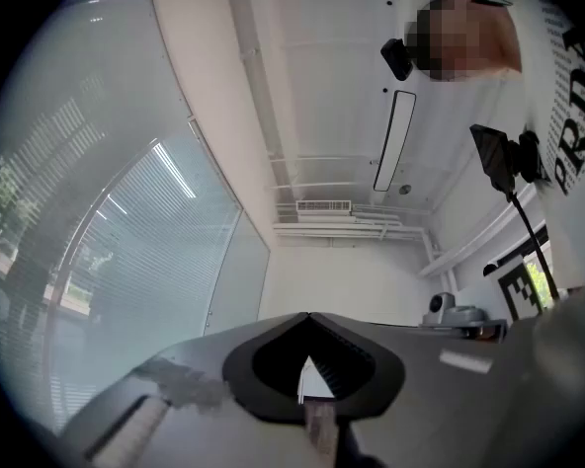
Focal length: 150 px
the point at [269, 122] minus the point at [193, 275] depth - 85 cm
